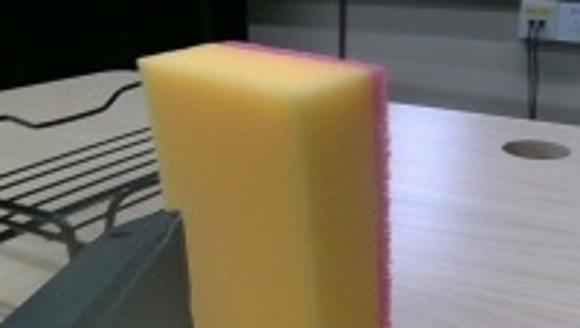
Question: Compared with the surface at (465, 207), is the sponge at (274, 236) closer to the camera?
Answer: yep

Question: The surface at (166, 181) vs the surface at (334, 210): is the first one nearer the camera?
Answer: nope

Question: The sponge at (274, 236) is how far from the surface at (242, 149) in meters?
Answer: 0.024

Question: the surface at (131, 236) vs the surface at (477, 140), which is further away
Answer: surface at (477, 140)

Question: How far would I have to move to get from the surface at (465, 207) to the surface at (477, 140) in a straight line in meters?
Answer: 0.140

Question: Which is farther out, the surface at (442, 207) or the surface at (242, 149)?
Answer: surface at (442, 207)

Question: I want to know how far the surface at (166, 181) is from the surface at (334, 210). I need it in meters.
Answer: 0.066

